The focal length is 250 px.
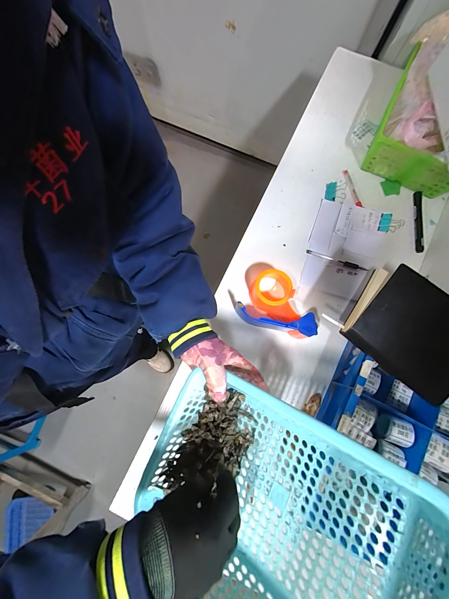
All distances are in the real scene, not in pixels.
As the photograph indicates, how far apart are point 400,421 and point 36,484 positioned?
53.40 inches

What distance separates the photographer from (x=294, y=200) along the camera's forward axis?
1.910 ft

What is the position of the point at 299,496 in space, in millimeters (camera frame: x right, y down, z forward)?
(89, 233, 295)

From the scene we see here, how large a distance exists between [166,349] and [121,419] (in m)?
0.39

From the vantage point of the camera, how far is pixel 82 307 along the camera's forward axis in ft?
1.04

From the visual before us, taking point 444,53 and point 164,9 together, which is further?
point 164,9

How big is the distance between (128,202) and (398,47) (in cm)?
85.5

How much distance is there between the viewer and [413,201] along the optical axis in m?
0.58

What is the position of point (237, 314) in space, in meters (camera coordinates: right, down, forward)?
(0.027, 0.032, 0.531)

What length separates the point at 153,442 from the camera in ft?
1.60

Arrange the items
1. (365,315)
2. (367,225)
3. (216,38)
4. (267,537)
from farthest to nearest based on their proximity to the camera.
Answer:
1. (216,38)
2. (367,225)
3. (365,315)
4. (267,537)

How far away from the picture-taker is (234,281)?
0.55 meters

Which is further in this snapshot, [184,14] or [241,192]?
[241,192]

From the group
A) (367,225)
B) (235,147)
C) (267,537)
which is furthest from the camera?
(235,147)

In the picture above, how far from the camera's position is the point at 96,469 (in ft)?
3.73

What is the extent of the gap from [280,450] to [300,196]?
523 mm

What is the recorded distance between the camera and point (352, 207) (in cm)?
57.2

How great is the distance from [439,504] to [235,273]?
17.50 inches

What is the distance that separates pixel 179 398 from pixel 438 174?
0.66 meters

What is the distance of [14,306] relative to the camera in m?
0.14

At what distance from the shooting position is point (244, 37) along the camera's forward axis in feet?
2.91

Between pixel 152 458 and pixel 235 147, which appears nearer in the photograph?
pixel 152 458

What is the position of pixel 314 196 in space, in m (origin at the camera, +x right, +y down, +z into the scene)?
(0.211, -0.241, 0.586)
